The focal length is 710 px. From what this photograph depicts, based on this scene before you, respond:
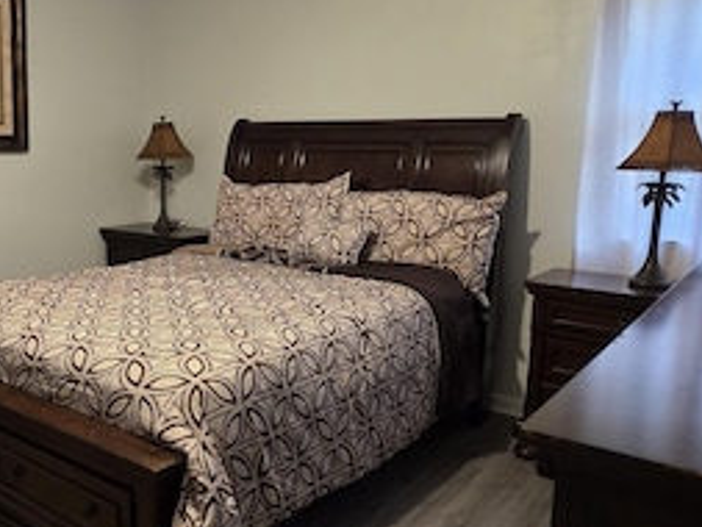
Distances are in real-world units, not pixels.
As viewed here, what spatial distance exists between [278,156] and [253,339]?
6.64 ft

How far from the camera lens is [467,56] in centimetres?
346

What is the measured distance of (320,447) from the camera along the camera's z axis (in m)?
2.09

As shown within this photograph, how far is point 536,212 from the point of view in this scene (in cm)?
345

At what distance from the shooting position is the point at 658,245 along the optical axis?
121 inches

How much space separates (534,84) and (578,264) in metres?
0.81

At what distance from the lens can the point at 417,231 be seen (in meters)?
3.24

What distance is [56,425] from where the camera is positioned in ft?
5.65

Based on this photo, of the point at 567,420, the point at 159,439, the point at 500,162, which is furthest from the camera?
the point at 500,162

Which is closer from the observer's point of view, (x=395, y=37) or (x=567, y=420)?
(x=567, y=420)

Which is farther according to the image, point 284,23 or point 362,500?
point 284,23

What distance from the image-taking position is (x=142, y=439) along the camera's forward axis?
5.46ft

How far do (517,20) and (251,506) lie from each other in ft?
8.11

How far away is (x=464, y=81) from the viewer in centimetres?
348

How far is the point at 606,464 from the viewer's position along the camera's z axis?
0.83 metres

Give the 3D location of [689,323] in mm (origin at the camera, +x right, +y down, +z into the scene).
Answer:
(620, 114, 1503)

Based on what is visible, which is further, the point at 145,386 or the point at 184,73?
the point at 184,73

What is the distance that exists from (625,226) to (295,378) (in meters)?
1.82

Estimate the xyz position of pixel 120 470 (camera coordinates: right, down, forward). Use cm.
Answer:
(-55, 49, 162)

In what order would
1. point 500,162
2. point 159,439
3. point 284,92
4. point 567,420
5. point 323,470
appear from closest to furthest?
point 567,420, point 159,439, point 323,470, point 500,162, point 284,92

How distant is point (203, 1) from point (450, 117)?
5.57ft

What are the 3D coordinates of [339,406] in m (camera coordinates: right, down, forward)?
(-0.05, 0.43, 2.16)

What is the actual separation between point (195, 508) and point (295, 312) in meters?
0.85
